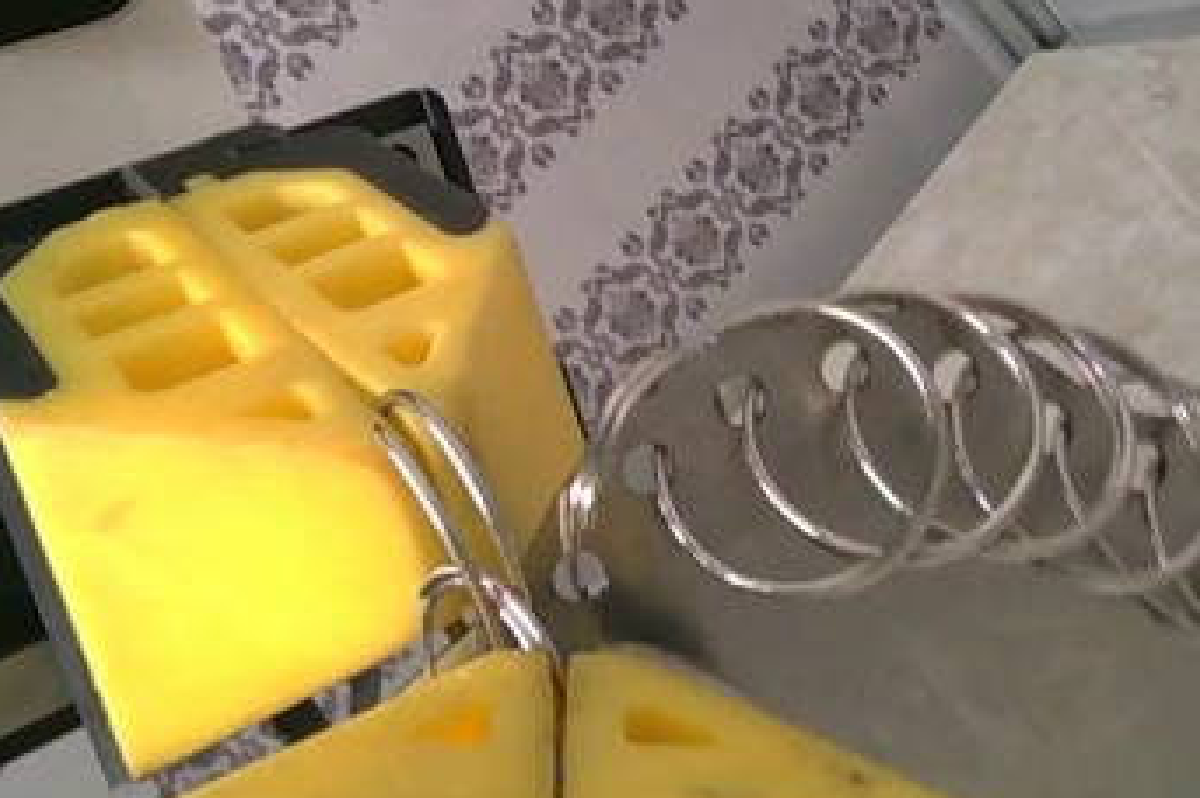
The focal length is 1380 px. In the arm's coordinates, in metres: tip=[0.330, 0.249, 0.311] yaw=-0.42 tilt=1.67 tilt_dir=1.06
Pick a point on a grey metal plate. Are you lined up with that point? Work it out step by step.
Grey metal plate: at (1012, 736)
Spot straight below the gripper: below the image
Offset right in the image ≈ 0.017 m
Offset up in the image ≈ 0.015 m
Image right, in the arm's axes = (cos(yaw), sin(yaw)) = (cos(-0.42), sin(-0.42)) = (0.913, -0.408)
Image up, in the arm's axes = (-sin(yaw), cos(yaw)) = (0.408, 0.913)
Move = offset right · image right + offset up · image up = 0.017 · (0.913, -0.408) + 0.015 · (0.408, 0.913) = (0.022, 0.007) m
Target = tip + move = (0.330, 0.249) + (0.022, 0.007) = (0.352, 0.256) m
Length of the move = √(0.022² + 0.007²) = 0.023 m
Lined up (within 0.02 m)? 0.023 ≥ 0.02, so no
